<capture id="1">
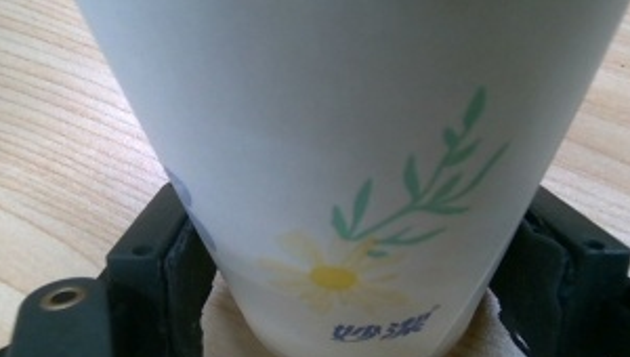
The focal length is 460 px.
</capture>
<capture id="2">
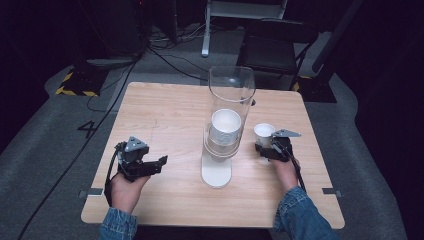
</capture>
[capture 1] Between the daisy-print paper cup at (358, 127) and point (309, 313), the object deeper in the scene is point (309, 313).
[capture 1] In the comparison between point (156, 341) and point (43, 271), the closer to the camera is point (156, 341).
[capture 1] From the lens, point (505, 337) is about 102 mm away.
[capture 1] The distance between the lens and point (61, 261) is 114 mm.
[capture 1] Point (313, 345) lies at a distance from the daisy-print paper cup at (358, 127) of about 46 mm.
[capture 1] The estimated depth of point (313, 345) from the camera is 74 mm.
